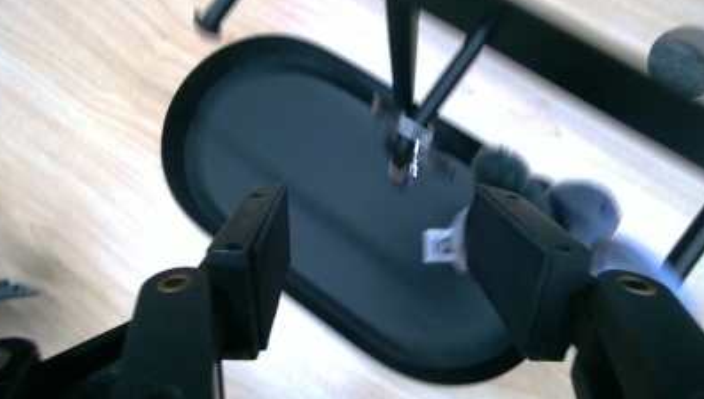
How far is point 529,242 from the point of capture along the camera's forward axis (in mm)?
76

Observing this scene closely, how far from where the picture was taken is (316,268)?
280 mm

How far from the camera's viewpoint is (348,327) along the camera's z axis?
0.895 ft

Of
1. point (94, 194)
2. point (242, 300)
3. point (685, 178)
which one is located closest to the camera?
point (242, 300)

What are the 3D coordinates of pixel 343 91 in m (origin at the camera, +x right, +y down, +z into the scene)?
(-0.007, -0.082, 0.293)

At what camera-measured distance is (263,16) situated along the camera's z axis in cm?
30.8

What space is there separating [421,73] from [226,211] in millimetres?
182

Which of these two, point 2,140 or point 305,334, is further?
point 2,140

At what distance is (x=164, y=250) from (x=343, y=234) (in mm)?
142

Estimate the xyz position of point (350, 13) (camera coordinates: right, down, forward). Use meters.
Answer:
(-0.001, -0.145, 0.300)

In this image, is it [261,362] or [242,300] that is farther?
[261,362]

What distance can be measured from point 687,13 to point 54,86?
1.631 ft

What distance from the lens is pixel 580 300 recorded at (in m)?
0.07

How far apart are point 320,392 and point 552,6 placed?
327mm

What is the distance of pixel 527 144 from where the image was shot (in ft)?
0.90

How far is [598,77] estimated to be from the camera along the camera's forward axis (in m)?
0.09

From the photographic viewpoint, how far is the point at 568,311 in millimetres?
73

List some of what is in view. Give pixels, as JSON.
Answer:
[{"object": "metal clip", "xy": [408, 148]}, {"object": "small white tag", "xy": [440, 245]}]
